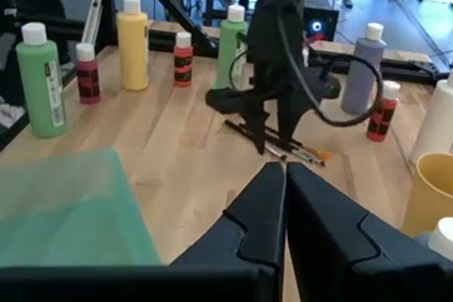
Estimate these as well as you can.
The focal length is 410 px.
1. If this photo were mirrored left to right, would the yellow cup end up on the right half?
no
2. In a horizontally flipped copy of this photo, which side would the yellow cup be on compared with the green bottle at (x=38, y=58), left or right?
left
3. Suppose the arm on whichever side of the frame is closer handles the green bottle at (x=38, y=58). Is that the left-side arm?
yes
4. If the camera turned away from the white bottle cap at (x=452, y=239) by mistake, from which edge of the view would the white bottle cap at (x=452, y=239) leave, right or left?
right
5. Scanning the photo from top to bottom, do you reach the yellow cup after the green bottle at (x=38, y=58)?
yes
